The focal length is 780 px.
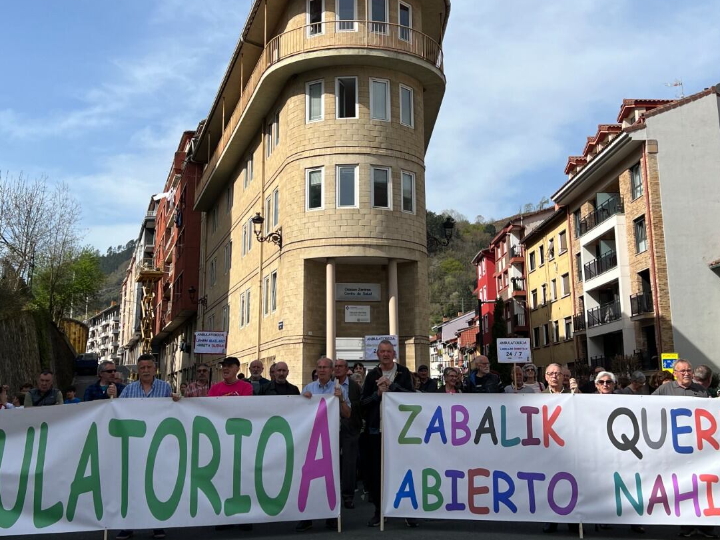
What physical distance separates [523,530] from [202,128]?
1487 inches

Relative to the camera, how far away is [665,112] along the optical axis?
1423 inches

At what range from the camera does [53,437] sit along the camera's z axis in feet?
25.7

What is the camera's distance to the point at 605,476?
7.78 metres

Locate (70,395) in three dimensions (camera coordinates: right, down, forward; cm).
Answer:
(-552, 238, 1521)

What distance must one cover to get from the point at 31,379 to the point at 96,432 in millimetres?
20220

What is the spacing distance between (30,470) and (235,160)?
2997cm

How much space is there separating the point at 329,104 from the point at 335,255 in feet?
17.0

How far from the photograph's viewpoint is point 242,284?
109 ft

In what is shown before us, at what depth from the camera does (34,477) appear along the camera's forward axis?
7694 mm

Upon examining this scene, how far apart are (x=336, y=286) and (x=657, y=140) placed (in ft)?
61.7

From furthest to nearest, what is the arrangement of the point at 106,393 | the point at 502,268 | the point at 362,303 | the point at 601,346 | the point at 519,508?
the point at 502,268
the point at 601,346
the point at 362,303
the point at 106,393
the point at 519,508

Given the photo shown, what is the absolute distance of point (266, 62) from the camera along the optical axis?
27.9 m

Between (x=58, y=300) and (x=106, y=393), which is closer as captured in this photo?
(x=106, y=393)

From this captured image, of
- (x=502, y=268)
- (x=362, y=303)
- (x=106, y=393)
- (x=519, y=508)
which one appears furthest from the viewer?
(x=502, y=268)

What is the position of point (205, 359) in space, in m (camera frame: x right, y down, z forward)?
(-8.07, 4.63, 41.41)

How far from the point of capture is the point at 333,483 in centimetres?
813

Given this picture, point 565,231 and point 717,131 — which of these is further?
point 565,231

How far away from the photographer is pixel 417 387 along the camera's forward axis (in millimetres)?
11536

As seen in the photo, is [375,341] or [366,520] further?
[375,341]

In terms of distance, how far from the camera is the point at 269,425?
8.15 meters

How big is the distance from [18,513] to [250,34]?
25048 millimetres

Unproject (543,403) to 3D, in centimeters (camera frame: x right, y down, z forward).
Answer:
(188, 136, 809)
